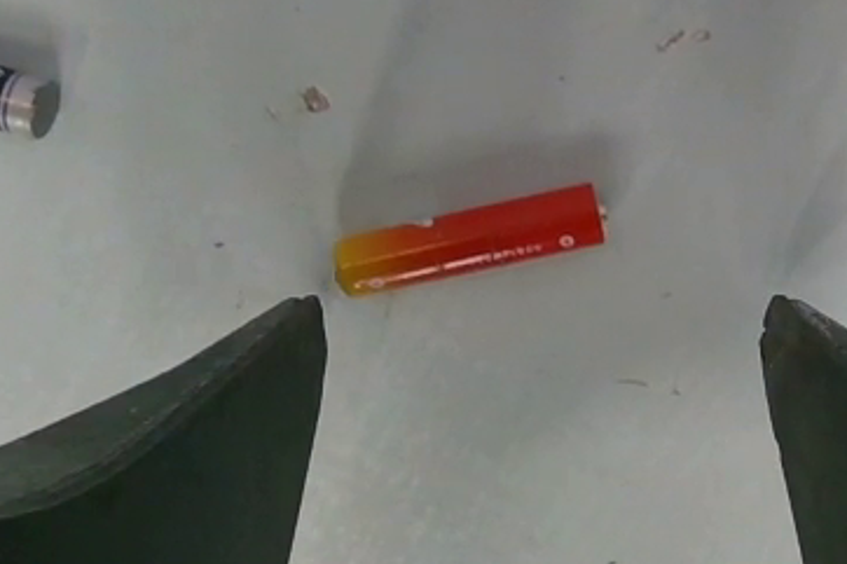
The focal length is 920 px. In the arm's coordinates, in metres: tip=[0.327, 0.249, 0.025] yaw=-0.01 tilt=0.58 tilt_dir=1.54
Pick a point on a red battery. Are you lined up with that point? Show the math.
Red battery: at (471, 242)
Spot straight below the gripper: (541, 297)
Error right in the picture: about -0.011 m
Error up in the picture: about 0.013 m
Picture right, in the arm's axes = (cos(yaw), sin(yaw)) = (cos(-0.01), sin(-0.01)) = (1.000, -0.010)
Picture up, in the arm's axes = (-sin(yaw), cos(yaw)) = (0.010, 1.000)
Move = error right * picture right + error up * picture up = -0.011 * (1.000, -0.010) + 0.013 * (0.010, 1.000) = (-0.011, 0.013) m
Goal = tip + move = (0.327, 0.249) + (-0.011, 0.013) = (0.316, 0.262) m
Length of the move = sqrt((-0.011)^2 + 0.013^2) = 0.017 m
Lined up (within 0.02 m)? 0.017 < 0.02, so yes
